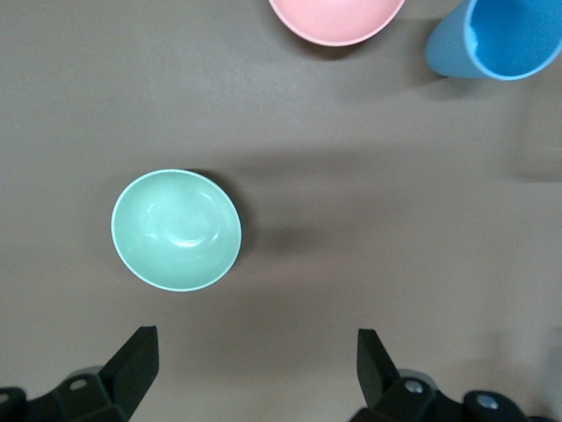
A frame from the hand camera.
In this image, the farther of the green bowl at (176,230) and the pink bowl at (327,22) from the gripper's fingertips is the pink bowl.
In this photo, the way the green bowl at (176,230) must go, left or right, to reach the blue cup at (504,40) is right.
In image terms, the vertical direction the green bowl at (176,230) must move to reach the blue cup is up.
